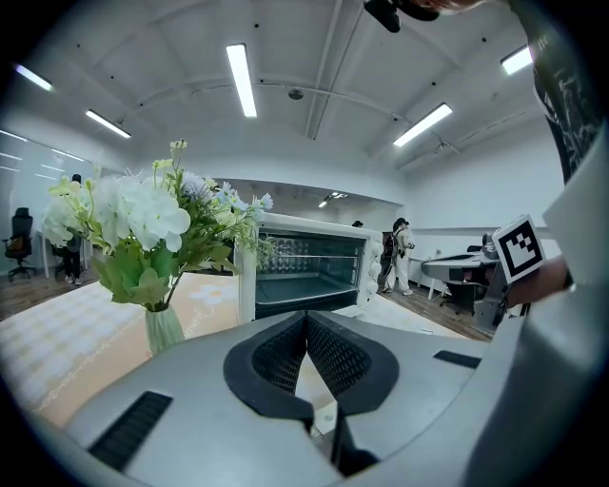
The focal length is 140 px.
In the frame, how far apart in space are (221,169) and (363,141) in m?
3.722

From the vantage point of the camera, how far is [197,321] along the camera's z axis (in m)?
0.293

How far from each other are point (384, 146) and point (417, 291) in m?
3.765

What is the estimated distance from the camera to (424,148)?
2568mm

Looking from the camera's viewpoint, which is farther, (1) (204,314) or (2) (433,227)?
(2) (433,227)

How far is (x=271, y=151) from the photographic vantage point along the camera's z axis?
3.131 metres

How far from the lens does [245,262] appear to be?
0.244 meters

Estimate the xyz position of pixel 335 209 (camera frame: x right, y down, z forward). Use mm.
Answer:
(1045, -1124, 4852)

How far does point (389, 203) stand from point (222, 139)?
4990mm

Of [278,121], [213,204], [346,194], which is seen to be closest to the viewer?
[213,204]

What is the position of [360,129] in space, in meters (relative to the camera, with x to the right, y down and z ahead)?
(1.343, -2.753, 2.863)

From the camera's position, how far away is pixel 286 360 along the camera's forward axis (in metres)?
0.076

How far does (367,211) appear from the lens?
488.9 centimetres

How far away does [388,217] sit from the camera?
177.93 inches

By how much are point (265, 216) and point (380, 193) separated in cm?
441.6

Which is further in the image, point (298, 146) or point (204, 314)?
point (298, 146)

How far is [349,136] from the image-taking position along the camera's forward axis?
3.157m

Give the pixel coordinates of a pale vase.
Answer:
(163, 327)
